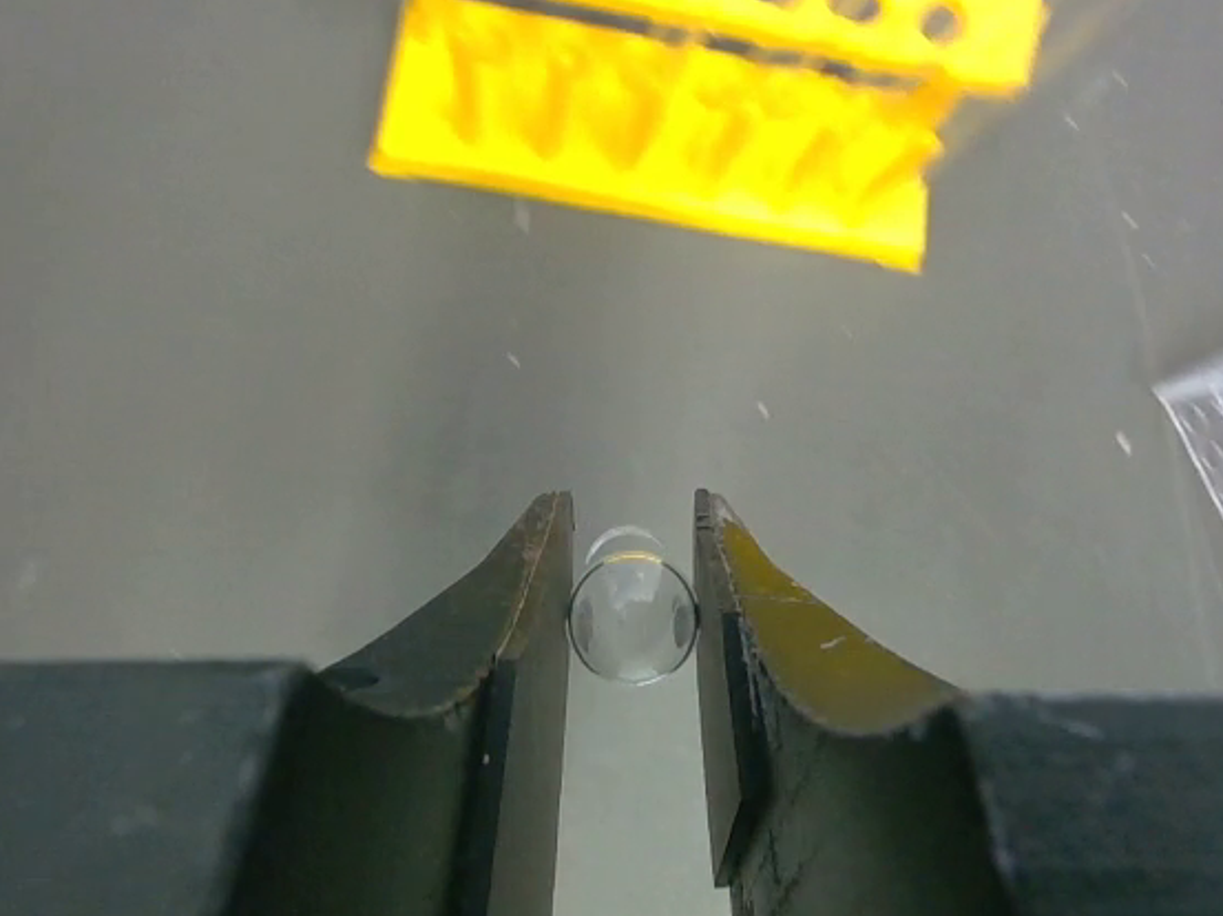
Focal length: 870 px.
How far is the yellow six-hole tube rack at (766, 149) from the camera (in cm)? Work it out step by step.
Physical size ≈ 21.9 cm
Opposite edges: (403, 11), (949, 112)
Size in the image = √((949 − 403)² + (112 − 11)²) = 555 px
Distance = focal length × physical size ÷ size in the image = 870 × 21.9 ÷ 555 = 34.3 cm
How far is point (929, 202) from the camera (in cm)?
39.0
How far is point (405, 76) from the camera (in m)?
0.34
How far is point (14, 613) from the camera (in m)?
0.31
